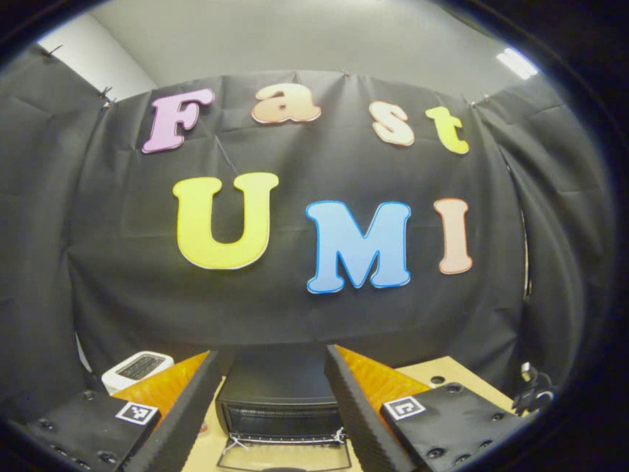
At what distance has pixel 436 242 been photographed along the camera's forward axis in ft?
2.60

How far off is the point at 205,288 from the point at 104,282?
43.9 centimetres

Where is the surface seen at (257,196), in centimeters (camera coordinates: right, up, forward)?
(-17.5, 14.3, 70.7)

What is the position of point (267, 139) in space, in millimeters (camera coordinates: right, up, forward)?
(-148, 383, 735)

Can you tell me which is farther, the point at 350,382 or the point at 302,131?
the point at 302,131

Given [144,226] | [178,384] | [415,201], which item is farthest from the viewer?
[415,201]

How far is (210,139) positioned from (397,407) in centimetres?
89.0

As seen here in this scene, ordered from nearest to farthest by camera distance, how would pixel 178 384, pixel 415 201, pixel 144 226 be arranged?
pixel 178 384 → pixel 144 226 → pixel 415 201

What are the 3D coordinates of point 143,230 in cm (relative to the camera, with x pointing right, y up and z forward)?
(-57.9, 3.0, 64.5)

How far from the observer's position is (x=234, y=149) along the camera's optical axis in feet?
2.35

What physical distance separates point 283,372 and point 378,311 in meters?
0.41

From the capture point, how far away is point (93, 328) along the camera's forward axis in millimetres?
566

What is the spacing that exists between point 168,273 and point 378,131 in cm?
95.1

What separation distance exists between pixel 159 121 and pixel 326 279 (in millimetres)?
945

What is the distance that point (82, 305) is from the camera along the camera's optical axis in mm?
563

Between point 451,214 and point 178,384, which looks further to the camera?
point 451,214

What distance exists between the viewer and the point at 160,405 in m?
0.06

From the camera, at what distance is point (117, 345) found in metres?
0.58

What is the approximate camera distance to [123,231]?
2.071 feet

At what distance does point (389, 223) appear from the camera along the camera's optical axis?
767 mm

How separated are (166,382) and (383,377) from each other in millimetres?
113

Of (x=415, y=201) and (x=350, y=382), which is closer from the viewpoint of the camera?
(x=350, y=382)

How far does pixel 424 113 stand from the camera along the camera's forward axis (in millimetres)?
836
